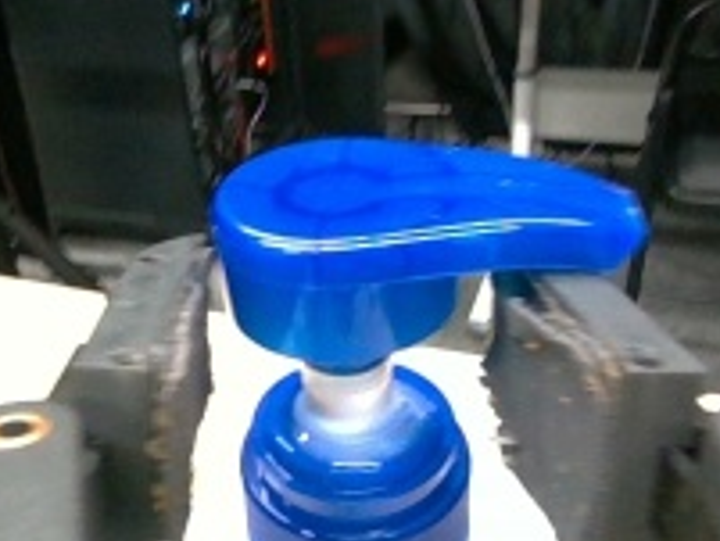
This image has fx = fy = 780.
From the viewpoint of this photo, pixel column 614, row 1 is 184.1 cm away.
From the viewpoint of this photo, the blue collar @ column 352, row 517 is 9.5 cm away.
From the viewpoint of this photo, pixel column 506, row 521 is 38.2 cm away.
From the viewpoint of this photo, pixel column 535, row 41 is 153.7 cm away.
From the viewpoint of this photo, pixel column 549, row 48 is 192.7 cm away.
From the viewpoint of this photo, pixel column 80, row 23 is 148.4 cm away.
